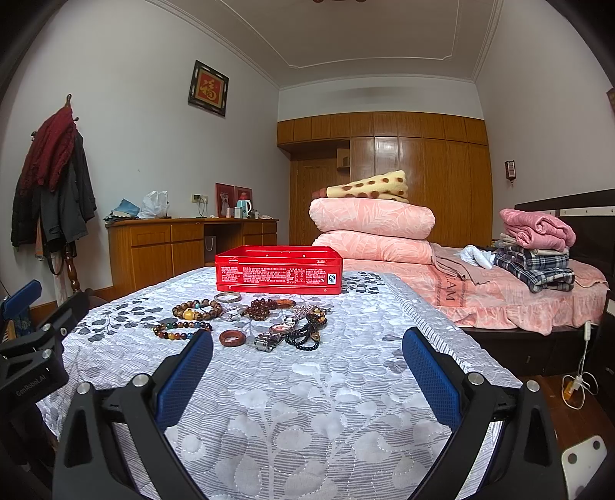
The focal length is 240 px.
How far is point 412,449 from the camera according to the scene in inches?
3.91

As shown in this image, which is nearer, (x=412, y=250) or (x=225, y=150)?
(x=412, y=250)

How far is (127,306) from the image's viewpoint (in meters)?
0.30

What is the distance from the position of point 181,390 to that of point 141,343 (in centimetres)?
20.8

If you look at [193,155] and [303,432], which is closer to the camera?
[303,432]

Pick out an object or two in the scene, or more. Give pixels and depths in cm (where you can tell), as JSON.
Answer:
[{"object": "black bead string", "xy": [307, 334]}, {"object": "dark red bead bracelet", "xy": [262, 308]}, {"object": "reddish-brown ring", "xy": [232, 338]}, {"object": "red tin box", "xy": [278, 269], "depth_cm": 43.0}, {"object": "wristwatch", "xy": [273, 335], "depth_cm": 25.6}]

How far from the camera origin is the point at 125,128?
54.38 inches

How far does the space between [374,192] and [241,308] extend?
1021mm

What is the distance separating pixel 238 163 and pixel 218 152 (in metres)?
0.45

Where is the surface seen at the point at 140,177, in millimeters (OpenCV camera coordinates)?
(-1538, -780, 1671)

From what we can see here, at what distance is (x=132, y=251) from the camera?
52.57 inches

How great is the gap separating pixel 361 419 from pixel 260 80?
448.1 cm

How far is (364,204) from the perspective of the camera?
44.74 inches

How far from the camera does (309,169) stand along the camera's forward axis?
433.3 centimetres

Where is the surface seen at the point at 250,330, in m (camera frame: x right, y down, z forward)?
(-0.071, 0.086, 0.280)

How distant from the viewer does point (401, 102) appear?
3.05m

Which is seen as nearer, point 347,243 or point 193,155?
point 347,243

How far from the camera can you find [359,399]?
0.15m
